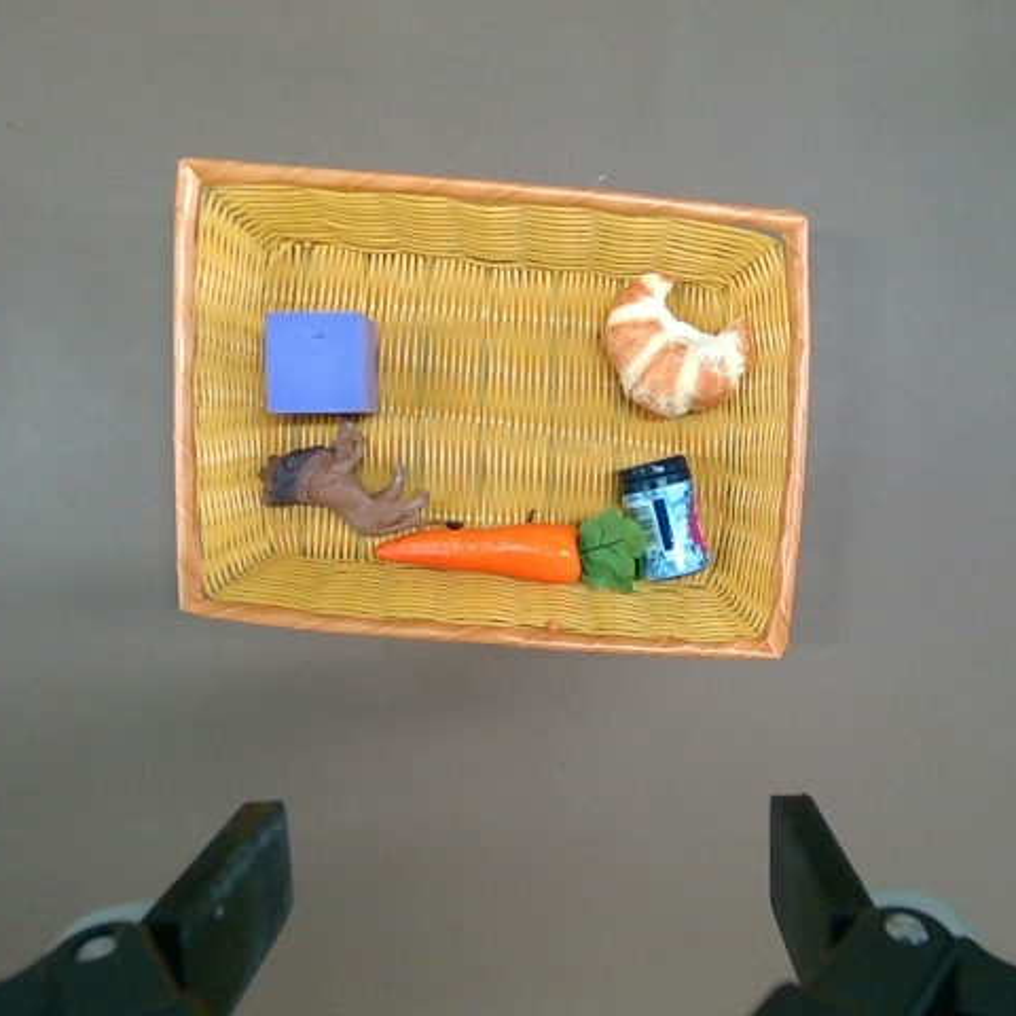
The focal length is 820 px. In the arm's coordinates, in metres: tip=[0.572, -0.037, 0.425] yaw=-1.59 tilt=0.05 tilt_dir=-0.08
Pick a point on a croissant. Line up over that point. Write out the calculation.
Croissant: pixel (678, 369)
Going straight down, the gripper lands at: (563, 563)
Error right in the image ~ 0.076 m
Error up in the image ~ 0.126 m
Image right, in the arm's axes = (cos(yaw), sin(yaw)) = (cos(-1.59), sin(-1.59)) = (-0.019, -1.000)
Image up, in the arm's axes = (-sin(yaw), cos(yaw)) = (1.000, -0.019)
Move = error right * image right + error up * image up = 0.076 * (-0.019, -1.000) + 0.126 * (1.000, -0.019) = (0.125, -0.078) m
Goal = tip + move = (0.572, -0.037) + (0.125, -0.078) = (0.697, -0.115) m
Distance to move = sqrt(0.125**2 + (-0.078)**2) = 0.147 m
Lined up to begin with (within 0.02 m)? 0.147 >= 0.02, so no
